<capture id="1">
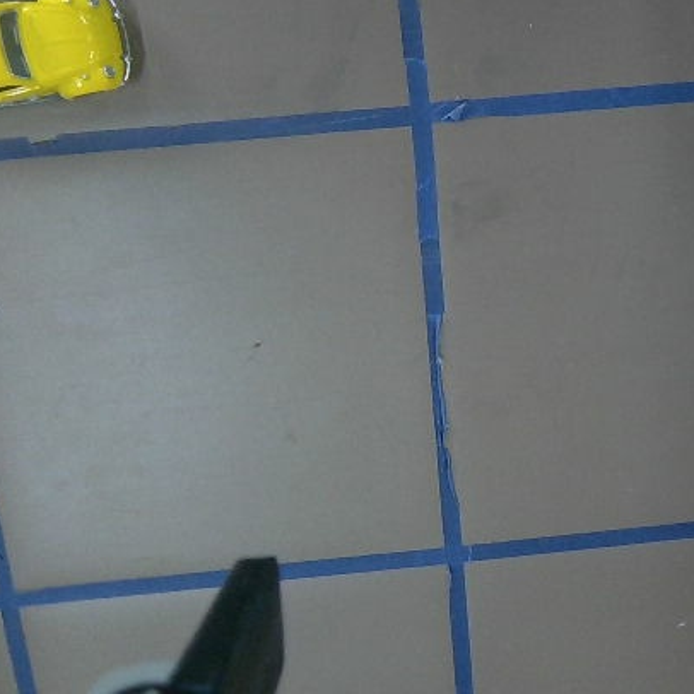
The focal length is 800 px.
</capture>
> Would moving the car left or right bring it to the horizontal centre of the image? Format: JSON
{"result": "right"}
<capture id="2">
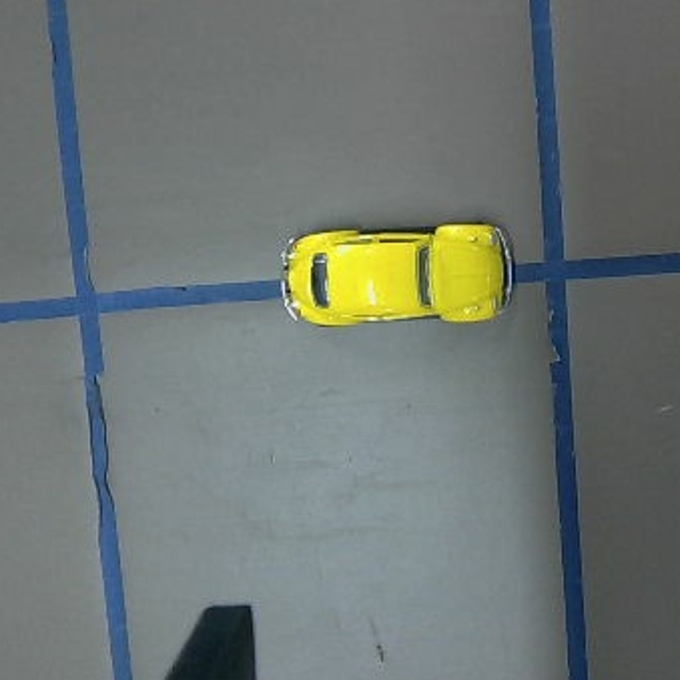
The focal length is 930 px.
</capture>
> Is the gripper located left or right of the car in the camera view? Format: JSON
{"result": "right"}
